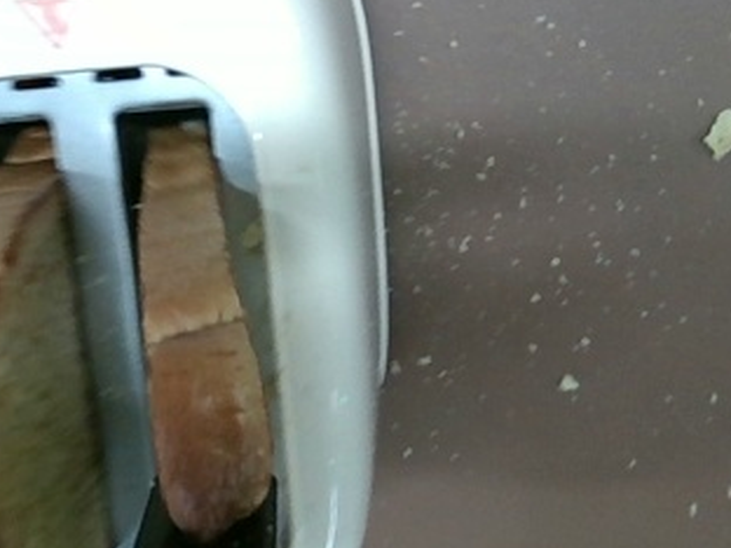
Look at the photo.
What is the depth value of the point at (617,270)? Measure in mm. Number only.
394
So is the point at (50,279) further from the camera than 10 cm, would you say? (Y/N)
Y
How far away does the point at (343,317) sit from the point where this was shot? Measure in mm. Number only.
236
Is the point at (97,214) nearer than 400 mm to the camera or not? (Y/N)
Y
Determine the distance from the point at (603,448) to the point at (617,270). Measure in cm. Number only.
8.0
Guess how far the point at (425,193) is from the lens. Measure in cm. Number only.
38.6
